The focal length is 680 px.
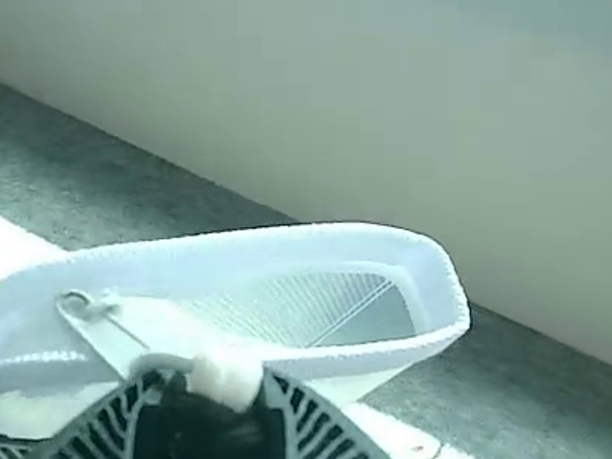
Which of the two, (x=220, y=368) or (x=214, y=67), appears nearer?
(x=220, y=368)

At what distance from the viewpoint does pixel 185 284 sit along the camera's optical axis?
0.14m

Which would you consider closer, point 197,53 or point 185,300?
point 185,300

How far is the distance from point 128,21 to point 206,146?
0.12m

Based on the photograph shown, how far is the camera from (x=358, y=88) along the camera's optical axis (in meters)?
0.51

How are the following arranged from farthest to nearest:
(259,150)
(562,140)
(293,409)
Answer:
(259,150)
(562,140)
(293,409)

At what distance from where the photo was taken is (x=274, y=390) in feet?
0.39

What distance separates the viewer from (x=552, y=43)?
1.506 feet

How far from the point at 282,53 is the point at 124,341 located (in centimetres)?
41.1

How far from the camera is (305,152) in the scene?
54.4 centimetres

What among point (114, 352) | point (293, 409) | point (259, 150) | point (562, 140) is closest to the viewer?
point (293, 409)

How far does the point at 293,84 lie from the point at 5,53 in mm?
272

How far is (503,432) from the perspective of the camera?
437 mm

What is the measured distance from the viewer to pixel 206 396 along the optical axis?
0.384ft

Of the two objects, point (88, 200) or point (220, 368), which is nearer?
point (220, 368)

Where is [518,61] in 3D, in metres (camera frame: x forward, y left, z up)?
(0.470, -0.140, 0.111)

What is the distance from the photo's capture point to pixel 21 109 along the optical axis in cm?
58.3

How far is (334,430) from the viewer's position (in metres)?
0.11

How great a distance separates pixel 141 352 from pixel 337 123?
41.0 cm

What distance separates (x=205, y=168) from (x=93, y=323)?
1.484 ft

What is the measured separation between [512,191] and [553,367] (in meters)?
0.13

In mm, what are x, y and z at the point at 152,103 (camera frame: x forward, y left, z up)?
(569, 129, 106)

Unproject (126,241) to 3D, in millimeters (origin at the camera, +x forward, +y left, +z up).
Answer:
(473, 126, -8)
